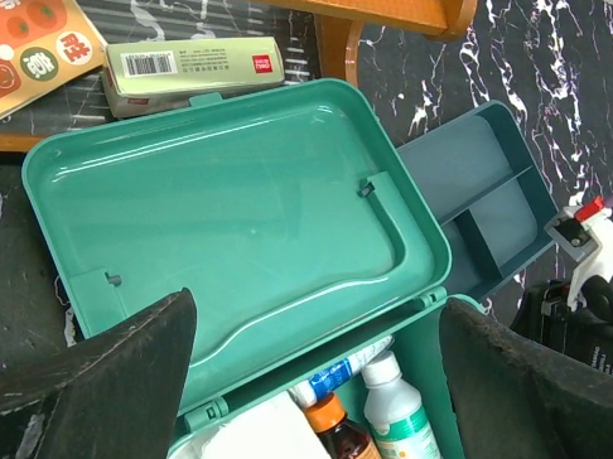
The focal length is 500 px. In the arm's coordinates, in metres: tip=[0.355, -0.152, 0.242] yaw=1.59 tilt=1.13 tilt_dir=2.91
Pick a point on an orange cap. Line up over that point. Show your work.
Orange cap: at (326, 412)
Where the gripper would land: (203, 322)
Offset right in the image ≈ 0.104 m
Offset up in the image ≈ -0.058 m
Image right, in the arm's axes = (cos(yaw), sin(yaw)) = (cos(1.59), sin(1.59)) = (-0.019, 1.000)
Image up, in the arm's axes = (-sin(yaw), cos(yaw)) = (-1.000, -0.019)
Move = offset right × image right + offset up × image up = 0.104 × (-0.019, 1.000) + (-0.058) × (-1.000, -0.019) = (0.056, 0.105) m
Target = tip + move = (0.355, -0.152) + (0.056, 0.105) = (0.411, -0.047) m
Length of the move = √(0.056² + 0.105²) = 0.119 m
Already lined up (within 0.02 m)? 0.119 ≥ 0.02, so no
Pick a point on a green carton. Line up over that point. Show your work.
Green carton: at (189, 71)
Where the gripper would land: (203, 322)
Offset right in the image ≈ -0.010 m
Offset up in the image ≈ 0.161 m
Image right, in the arm's axes = (cos(yaw), sin(yaw)) = (cos(1.59), sin(1.59)) = (-0.019, 1.000)
Image up, in the arm's axes = (-sin(yaw), cos(yaw)) = (-1.000, -0.019)
Move = offset right × image right + offset up × image up = -0.010 × (-0.019, 1.000) + 0.161 × (-1.000, -0.019) = (-0.161, -0.013) m
Target = tip + move = (0.355, -0.152) + (-0.161, -0.013) = (0.194, -0.165) m
Length of the move = √((-0.161)² + (-0.013)²) = 0.162 m
Already lined up (within 0.02 m)? 0.162 ≥ 0.02, so no
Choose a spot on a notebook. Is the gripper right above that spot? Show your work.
Notebook: at (9, 20)
Where the gripper would land: (203, 322)
Offset right in the image ≈ -0.117 m
Offset up in the image ≈ 0.189 m
Image right, in the arm's axes = (cos(yaw), sin(yaw)) = (cos(1.59), sin(1.59)) = (-0.019, 1.000)
Image up, in the arm's axes = (-sin(yaw), cos(yaw)) = (-1.000, -0.019)
Move = offset right × image right + offset up × image up = -0.117 × (-0.019, 1.000) + 0.189 × (-1.000, -0.019) = (-0.187, -0.121) m
Target = tip + move = (0.355, -0.152) + (-0.187, -0.121) = (0.168, -0.273) m
Length of the move = √((-0.187)² + (-0.121)²) = 0.223 m
Lined up (within 0.02 m)? 0.223 ≥ 0.02, so no
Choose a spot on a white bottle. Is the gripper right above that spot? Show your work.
White bottle: at (405, 424)
Where the gripper would land: (203, 322)
Offset right in the image ≈ 0.165 m
Offset up in the image ≈ -0.068 m
Image right, in the arm's axes = (cos(yaw), sin(yaw)) = (cos(1.59), sin(1.59)) = (-0.019, 1.000)
Image up, in the arm's axes = (-sin(yaw), cos(yaw)) = (-1.000, -0.019)
Move = offset right × image right + offset up × image up = 0.165 × (-0.019, 1.000) + (-0.068) × (-1.000, -0.019) = (0.065, 0.166) m
Target = tip + move = (0.355, -0.152) + (0.065, 0.166) = (0.420, 0.014) m
Length of the move = √(0.065² + 0.166²) = 0.178 m
Lined up (within 0.02 m)? 0.178 ≥ 0.02, so no
